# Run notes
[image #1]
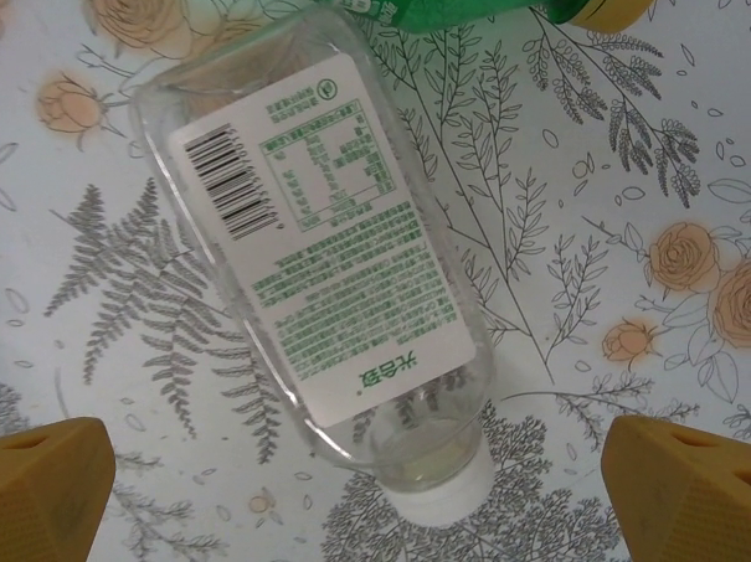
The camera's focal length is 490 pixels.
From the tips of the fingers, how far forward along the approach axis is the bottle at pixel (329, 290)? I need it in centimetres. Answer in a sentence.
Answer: I'd say 5.0 cm.
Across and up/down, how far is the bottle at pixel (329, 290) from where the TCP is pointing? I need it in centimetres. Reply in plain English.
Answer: 0.8 cm to the left and 0.5 cm up in the gripper's own frame.
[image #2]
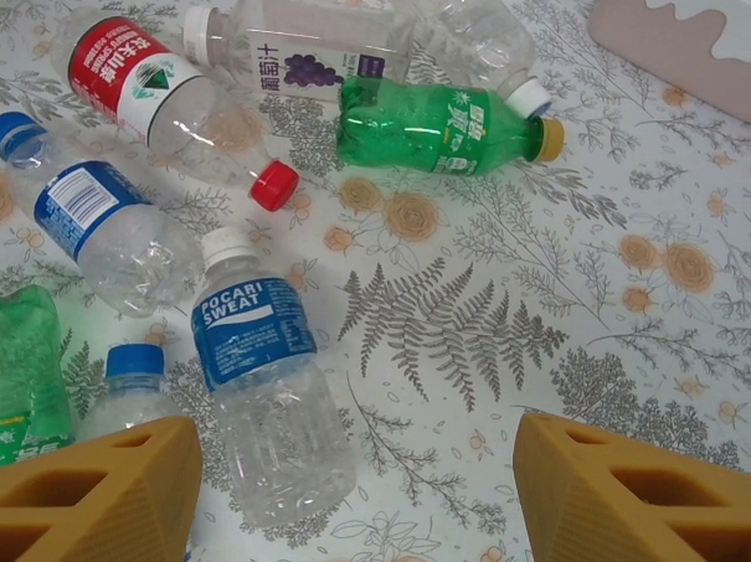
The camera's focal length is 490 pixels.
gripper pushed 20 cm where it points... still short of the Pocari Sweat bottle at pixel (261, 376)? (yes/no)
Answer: no
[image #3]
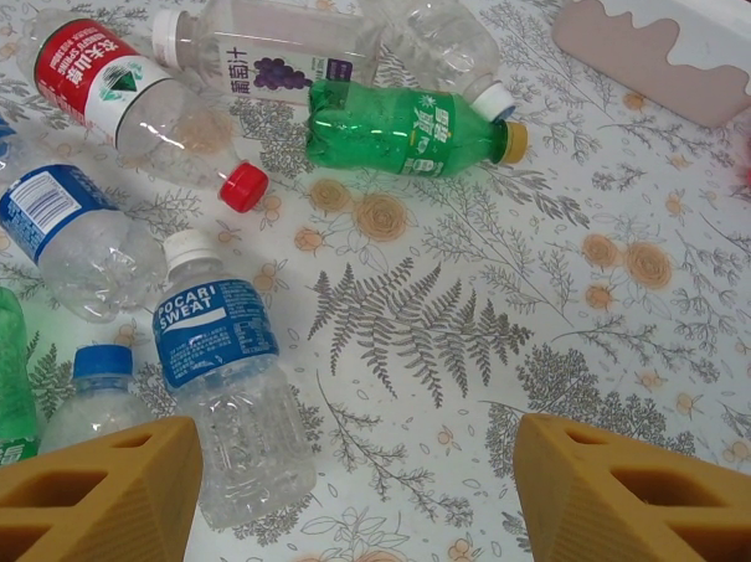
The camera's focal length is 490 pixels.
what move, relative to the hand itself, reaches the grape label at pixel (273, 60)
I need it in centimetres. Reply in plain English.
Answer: About 5.8 cm to the left, 4.9 cm up and 30.1 cm forward.
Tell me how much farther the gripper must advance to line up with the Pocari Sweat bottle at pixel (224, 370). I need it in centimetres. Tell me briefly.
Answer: 13.2 cm more.
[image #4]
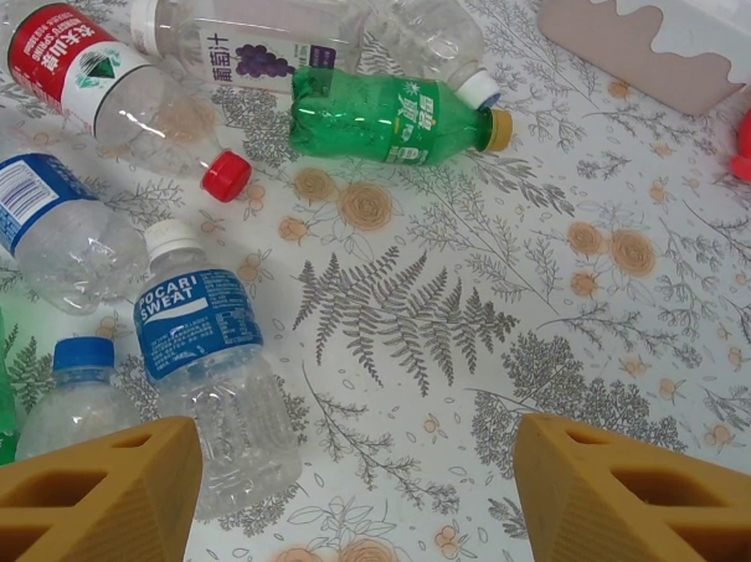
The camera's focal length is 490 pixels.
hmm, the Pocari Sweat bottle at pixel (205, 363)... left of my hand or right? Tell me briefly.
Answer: Left, judging by the image.
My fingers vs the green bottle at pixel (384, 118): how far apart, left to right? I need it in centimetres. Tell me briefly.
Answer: Best guess: 1.9 cm to the right.
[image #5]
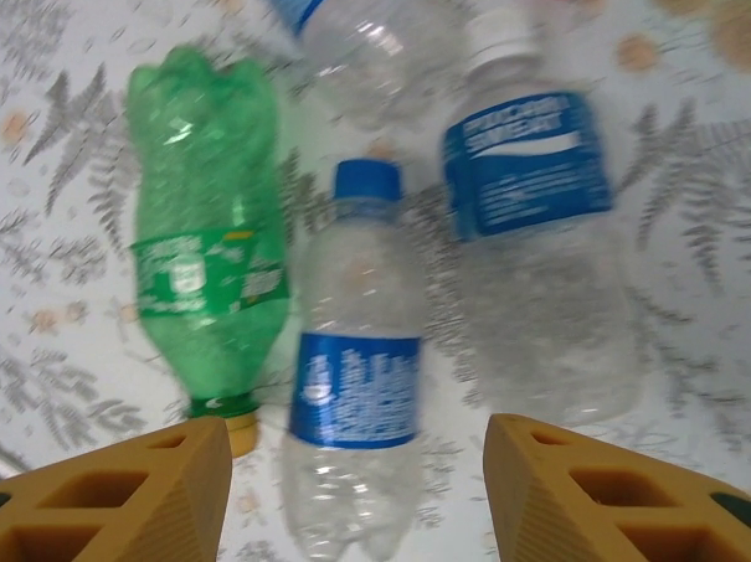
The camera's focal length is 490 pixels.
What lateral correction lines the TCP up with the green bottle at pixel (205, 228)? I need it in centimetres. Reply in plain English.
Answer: Roughly 5.7 cm to the left for the green bottle at pixel (205, 228).
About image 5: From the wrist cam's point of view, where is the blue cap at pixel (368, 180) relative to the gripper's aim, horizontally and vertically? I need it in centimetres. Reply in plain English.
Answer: 0.5 cm to the right and 1.3 cm up, then it's aligned.
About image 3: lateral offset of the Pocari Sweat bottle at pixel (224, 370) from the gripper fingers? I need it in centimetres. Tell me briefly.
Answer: Should be 6.8 cm to the left.
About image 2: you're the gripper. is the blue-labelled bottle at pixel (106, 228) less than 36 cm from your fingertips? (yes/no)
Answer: yes
